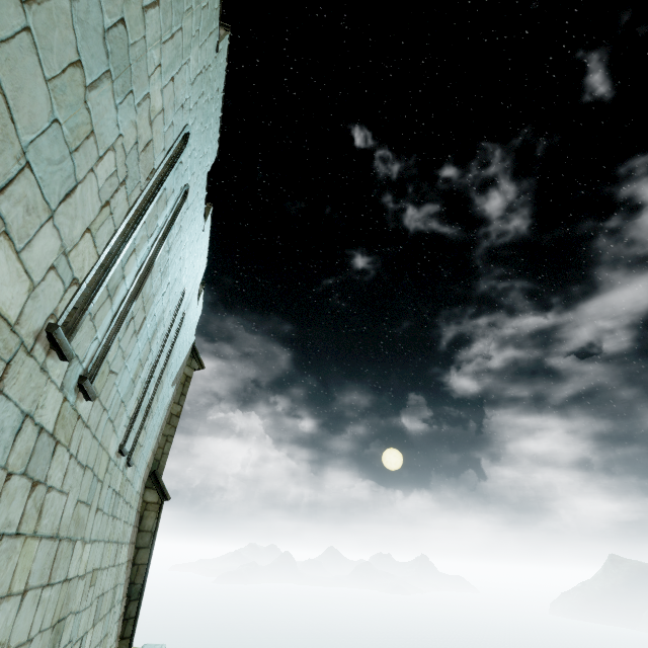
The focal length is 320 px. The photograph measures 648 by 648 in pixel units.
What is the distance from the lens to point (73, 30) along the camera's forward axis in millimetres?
1920

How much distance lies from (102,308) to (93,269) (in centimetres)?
59

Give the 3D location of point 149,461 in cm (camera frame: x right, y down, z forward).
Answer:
(-477, 374, 884)

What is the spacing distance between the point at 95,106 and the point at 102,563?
6.28 m

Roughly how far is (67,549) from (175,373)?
20.9 ft

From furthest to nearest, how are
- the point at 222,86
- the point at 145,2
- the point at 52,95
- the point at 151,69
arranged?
1. the point at 222,86
2. the point at 151,69
3. the point at 145,2
4. the point at 52,95

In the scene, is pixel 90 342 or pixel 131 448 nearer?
pixel 90 342

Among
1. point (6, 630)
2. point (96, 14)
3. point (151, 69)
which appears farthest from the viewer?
point (151, 69)

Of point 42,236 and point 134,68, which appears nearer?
point 42,236

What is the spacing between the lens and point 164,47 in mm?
3209

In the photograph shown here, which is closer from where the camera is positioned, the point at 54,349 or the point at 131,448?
the point at 54,349

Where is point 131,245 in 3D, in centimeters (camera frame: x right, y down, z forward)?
(-216, -88, 364)

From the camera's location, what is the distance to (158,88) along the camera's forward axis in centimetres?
331

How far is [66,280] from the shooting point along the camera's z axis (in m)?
2.54

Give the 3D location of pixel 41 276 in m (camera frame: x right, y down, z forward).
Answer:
(-1.93, -0.32, 2.21)

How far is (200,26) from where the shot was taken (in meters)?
4.06

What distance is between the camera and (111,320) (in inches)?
143

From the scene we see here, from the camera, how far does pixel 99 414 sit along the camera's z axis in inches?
159

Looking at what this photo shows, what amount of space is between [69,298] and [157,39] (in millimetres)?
2501

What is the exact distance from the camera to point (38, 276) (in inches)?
86.0

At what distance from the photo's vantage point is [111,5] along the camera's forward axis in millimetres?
2203

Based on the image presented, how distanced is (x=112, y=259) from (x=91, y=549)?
13.0 feet

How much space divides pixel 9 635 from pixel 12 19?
3928 millimetres
